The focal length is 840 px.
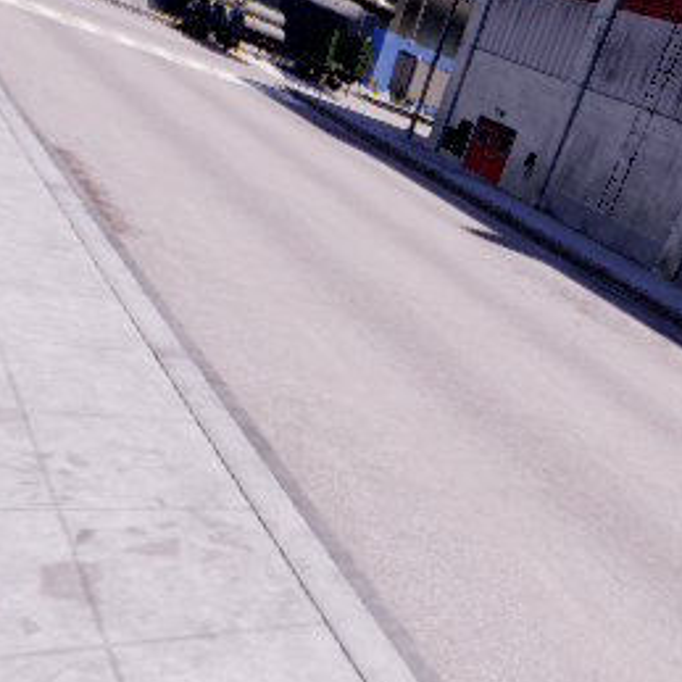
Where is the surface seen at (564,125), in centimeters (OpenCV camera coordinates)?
(889, -842, 3270)

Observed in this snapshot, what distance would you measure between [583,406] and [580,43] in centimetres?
2522

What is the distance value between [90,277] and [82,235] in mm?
1349

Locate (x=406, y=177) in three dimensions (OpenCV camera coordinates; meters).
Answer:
(2.45, -5.48, 29.44)

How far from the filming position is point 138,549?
539cm

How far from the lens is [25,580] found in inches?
192

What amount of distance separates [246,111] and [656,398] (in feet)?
66.6

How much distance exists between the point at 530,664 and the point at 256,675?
216 cm

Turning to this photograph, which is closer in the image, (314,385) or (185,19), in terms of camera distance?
(314,385)

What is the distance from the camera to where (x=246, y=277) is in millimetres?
12334

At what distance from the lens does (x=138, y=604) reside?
491 cm

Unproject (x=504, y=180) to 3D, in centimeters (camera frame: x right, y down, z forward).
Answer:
(710, -676, 3582)

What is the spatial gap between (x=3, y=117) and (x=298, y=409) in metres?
9.05

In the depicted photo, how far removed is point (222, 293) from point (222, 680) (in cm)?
729

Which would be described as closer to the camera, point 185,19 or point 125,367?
point 125,367

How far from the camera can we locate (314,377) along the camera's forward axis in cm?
962

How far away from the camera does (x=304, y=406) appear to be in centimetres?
879

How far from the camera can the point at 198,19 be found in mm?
56075

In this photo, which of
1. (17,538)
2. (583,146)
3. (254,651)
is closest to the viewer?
(254,651)

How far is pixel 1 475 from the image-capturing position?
18.8 ft

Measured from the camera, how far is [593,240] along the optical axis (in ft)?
98.7

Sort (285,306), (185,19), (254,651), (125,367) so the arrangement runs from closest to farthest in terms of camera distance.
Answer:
(254,651), (125,367), (285,306), (185,19)

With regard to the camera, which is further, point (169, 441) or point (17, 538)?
point (169, 441)
